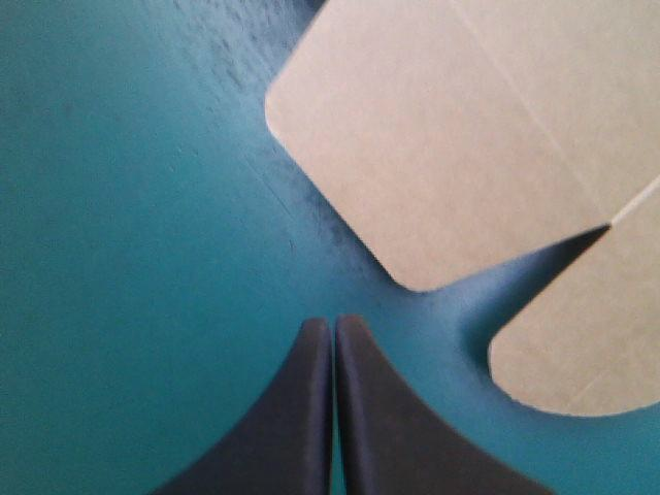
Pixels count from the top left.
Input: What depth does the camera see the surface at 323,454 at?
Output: Depth: 7.0 cm.
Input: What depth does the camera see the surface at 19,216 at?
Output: Depth: 32.1 cm.
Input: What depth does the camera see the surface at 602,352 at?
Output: Depth: 25.2 cm.
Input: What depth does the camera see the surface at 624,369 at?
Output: Depth: 25.2 cm.
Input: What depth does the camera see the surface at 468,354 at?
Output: Depth: 28.3 cm.
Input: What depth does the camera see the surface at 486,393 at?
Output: Depth: 27.9 cm.
